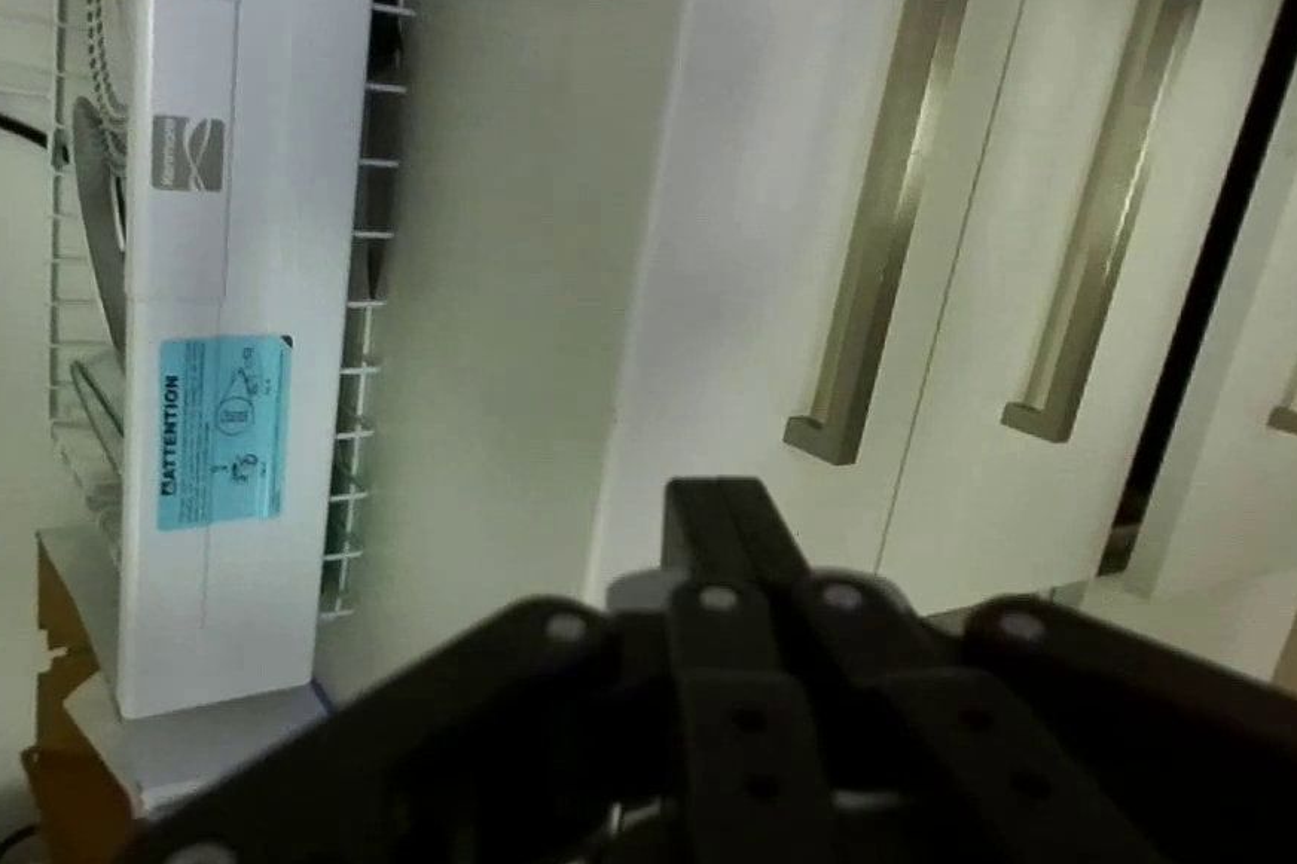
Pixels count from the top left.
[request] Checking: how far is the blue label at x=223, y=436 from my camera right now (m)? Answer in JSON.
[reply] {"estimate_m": 0.524}
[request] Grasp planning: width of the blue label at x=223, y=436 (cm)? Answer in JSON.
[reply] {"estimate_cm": 6.1}
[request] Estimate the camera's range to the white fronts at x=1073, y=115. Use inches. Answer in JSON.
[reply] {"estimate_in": 20.2}
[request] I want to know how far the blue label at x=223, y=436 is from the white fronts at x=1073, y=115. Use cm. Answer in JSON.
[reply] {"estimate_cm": 43.0}
